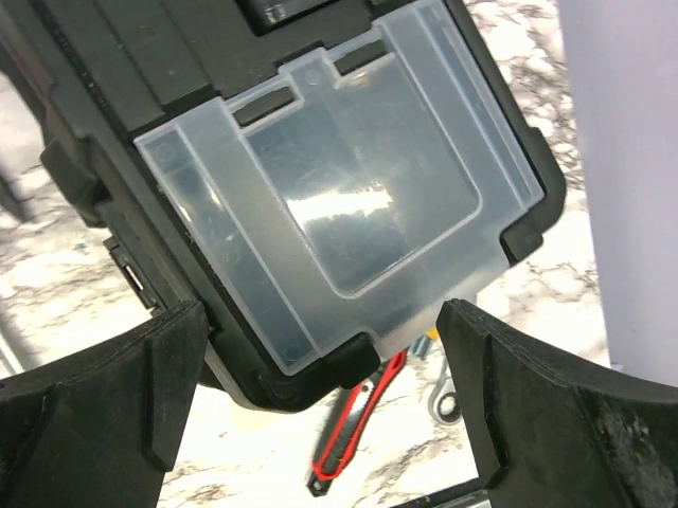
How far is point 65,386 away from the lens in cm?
7.4

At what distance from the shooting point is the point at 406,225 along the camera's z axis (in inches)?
6.66

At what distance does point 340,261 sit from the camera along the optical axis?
0.529 ft

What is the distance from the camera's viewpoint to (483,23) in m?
0.42

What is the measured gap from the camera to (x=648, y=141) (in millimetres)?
408

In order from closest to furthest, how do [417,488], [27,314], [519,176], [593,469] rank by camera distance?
[593,469] < [519,176] < [27,314] < [417,488]

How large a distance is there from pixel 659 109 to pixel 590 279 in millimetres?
180

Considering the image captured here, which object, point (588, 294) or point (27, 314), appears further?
point (588, 294)

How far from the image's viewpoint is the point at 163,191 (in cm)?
14.4

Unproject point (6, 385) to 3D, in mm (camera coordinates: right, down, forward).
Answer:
(-63, 24, 77)

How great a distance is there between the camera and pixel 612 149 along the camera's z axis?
44.2 cm

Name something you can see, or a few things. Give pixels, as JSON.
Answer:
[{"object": "clear compartment lid", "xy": [339, 201]}]

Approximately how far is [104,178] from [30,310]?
0.23m

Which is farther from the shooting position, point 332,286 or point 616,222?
point 616,222

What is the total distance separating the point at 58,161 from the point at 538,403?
7.72 inches

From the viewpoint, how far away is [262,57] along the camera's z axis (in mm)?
155

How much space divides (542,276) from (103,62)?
1.393 feet

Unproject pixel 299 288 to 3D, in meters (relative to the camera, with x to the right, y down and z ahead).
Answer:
(-0.016, 0.012, 0.156)
